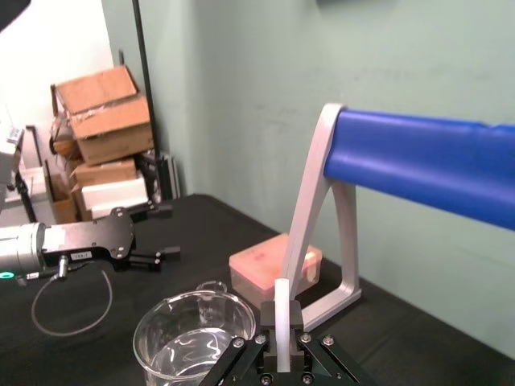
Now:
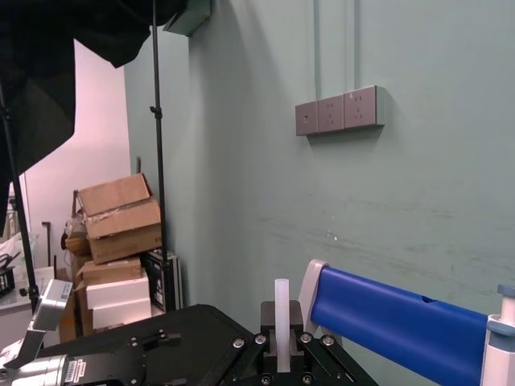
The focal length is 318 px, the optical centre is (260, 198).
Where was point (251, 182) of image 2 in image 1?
[247, 63]
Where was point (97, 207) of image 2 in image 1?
[80, 104]
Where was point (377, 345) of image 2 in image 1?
[409, 190]
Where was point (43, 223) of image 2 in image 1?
[27, 128]
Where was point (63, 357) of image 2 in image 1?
[35, 224]
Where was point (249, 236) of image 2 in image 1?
[246, 126]
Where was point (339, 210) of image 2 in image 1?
[349, 85]
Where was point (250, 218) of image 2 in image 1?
[247, 106]
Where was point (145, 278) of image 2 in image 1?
[141, 179]
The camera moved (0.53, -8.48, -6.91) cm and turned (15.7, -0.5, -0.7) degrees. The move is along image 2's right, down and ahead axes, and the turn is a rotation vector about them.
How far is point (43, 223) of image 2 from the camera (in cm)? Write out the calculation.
Same point in image 1: (27, 128)
Lens distortion: small
Corrected for the turn = (27, 128) rotated by (-15.7, 0.5, 0.7) degrees = (37, 214)
Shift in y = 214 - 223 = -9 px, too small to triangulate
Depth ≈ 222.8 cm
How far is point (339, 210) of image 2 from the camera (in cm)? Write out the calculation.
Same point in image 1: (349, 85)
Lens distortion: small
Corrected for the turn = (349, 85) rotated by (-15.7, 0.5, 0.7) degrees = (348, 177)
Shift in y = 177 - 210 = -33 px
Pixels from centre = 177 - 198 = -21 px
Depth = (focal length · move down - pixels from centre · move ahead) / shift = (318 · (-8.48) - (-21) · (-6.91)) / (-33) = (-2696.64 - 145.11) / (-33) = -2841.75 / (-33) = 86.1 cm
